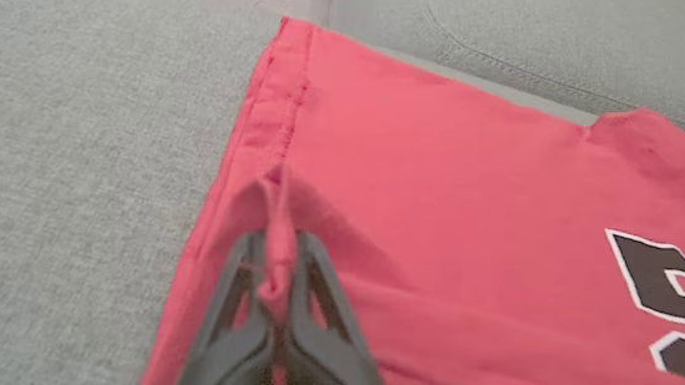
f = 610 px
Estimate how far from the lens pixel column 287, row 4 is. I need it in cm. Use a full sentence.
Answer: Pixel column 287, row 4 appears at a camera distance of 136.4 centimeters.
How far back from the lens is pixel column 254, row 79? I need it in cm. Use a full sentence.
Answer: The distance between the lens and pixel column 254, row 79 is 24.7 centimeters.
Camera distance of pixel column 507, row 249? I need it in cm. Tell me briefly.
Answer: Pixel column 507, row 249 sits 21.6 centimeters from the camera.
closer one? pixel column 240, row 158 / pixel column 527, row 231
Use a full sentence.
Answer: Weighing pixel column 240, row 158 against pixel column 527, row 231 for camera distance, the nearer is pixel column 240, row 158.
